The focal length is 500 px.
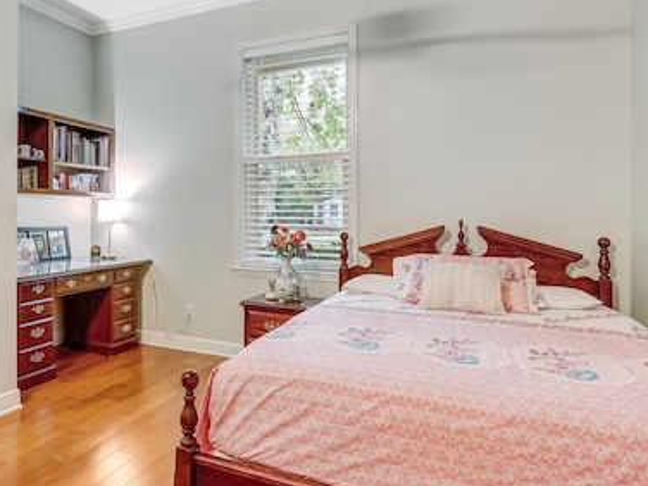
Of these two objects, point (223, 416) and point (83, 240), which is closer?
point (223, 416)

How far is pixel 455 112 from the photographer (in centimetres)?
352

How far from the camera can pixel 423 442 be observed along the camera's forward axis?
1.46 metres

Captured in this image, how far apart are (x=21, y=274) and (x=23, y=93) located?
5.25 ft

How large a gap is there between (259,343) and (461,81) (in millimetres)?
2447

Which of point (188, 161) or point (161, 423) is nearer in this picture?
point (161, 423)

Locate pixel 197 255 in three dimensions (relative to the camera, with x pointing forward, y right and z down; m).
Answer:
(4.15, -1.09, 0.11)

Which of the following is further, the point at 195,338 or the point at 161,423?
the point at 195,338

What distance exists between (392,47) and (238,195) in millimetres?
1586

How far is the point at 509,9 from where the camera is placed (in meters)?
3.42

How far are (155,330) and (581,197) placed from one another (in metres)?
3.34

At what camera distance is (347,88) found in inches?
148

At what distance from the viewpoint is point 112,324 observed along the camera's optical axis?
3.93 m

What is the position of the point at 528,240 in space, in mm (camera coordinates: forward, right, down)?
(3403, 1236, -23)

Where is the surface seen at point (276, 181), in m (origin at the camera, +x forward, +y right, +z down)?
(4.01, -0.40, -0.49)

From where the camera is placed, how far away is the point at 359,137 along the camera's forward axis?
371 cm

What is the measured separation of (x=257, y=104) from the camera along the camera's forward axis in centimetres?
403

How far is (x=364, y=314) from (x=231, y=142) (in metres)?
2.09

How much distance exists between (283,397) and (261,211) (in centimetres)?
261

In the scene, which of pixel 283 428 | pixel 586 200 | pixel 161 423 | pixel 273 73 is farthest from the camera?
pixel 273 73

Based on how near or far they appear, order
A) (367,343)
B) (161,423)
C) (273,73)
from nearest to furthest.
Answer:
(367,343) < (161,423) < (273,73)

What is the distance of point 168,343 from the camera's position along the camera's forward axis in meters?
4.25

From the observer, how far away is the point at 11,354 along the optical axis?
2.77m
